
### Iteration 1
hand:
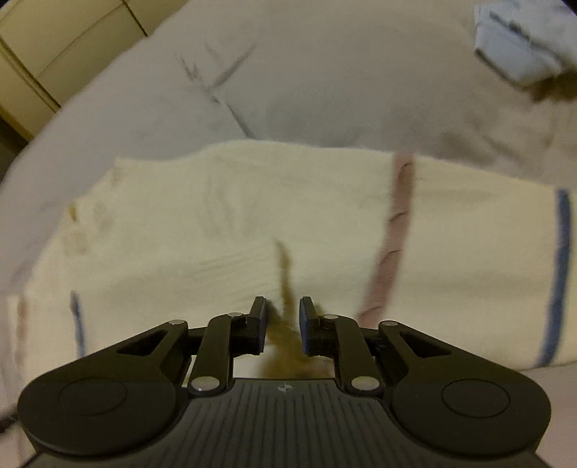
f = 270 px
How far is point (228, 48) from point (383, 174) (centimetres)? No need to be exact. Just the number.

32

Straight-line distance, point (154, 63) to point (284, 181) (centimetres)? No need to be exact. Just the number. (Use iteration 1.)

54

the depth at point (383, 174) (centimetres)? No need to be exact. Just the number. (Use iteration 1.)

17


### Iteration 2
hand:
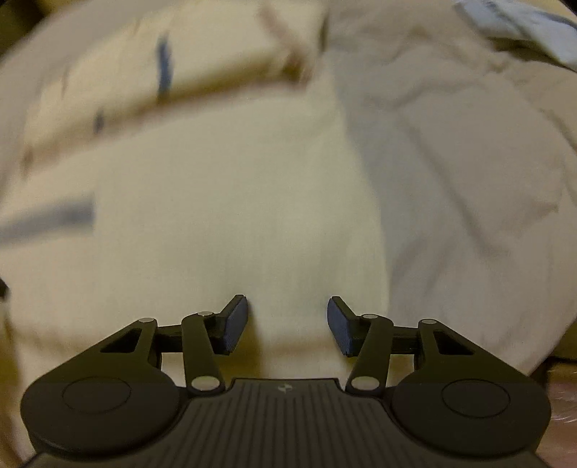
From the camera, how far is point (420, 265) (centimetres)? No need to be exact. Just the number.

18


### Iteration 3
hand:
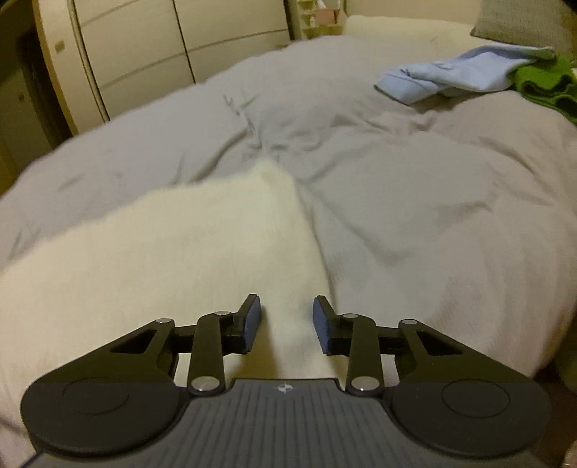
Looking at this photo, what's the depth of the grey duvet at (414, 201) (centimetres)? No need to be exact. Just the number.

23

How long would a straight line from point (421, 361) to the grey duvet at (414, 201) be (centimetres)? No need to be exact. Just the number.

20

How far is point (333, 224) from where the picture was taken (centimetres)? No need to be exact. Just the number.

23

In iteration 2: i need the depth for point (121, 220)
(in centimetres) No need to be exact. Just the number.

19

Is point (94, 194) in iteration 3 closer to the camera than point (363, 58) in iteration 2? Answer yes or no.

No

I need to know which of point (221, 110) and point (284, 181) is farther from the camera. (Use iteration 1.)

point (221, 110)

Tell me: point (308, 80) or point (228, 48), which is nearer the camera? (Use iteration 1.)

point (308, 80)

